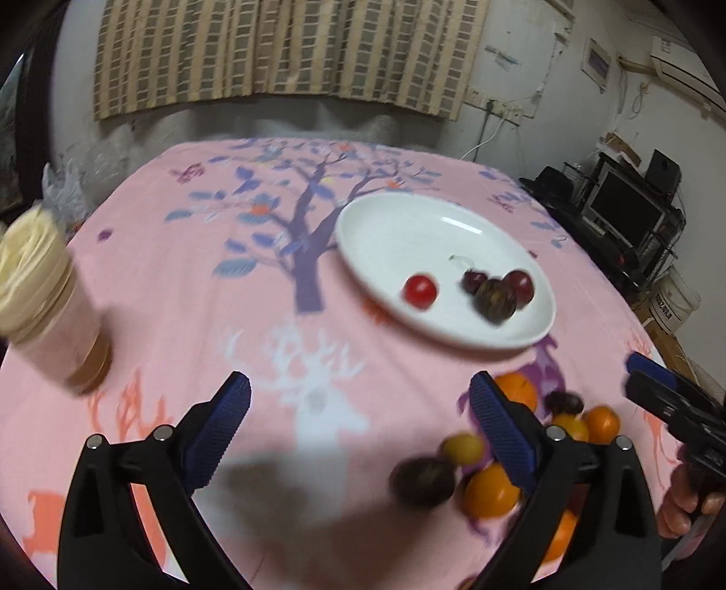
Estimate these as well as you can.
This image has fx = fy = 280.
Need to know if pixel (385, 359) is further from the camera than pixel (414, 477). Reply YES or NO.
YES

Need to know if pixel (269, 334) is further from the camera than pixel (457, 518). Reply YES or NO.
YES

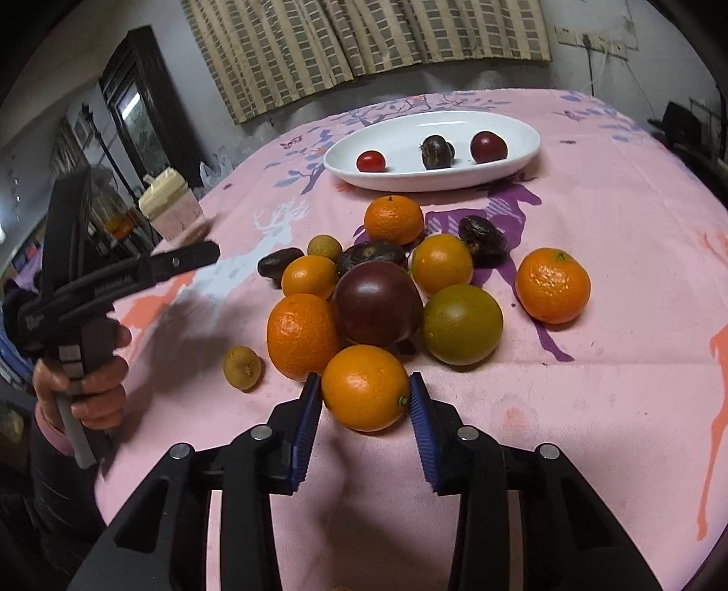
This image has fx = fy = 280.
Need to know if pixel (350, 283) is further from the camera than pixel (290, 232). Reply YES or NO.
NO

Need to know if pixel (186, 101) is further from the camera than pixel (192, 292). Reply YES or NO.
YES

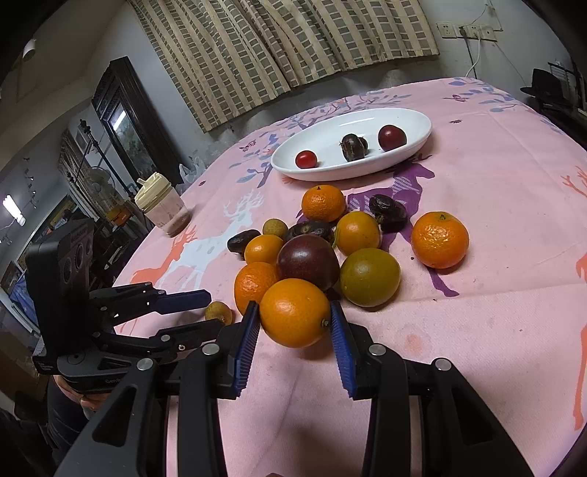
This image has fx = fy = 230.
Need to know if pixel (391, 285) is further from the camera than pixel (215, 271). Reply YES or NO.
NO

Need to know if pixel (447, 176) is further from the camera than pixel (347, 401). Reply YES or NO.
YES

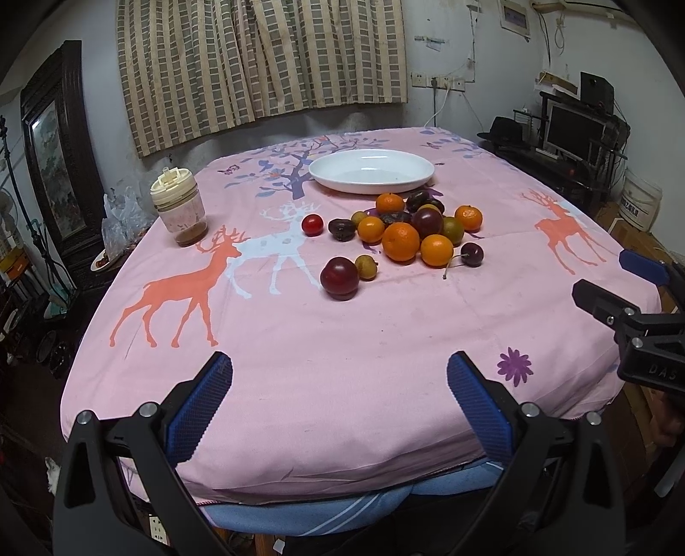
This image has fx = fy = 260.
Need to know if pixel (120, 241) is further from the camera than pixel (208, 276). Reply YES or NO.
YES

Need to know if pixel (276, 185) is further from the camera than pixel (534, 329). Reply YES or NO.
YES

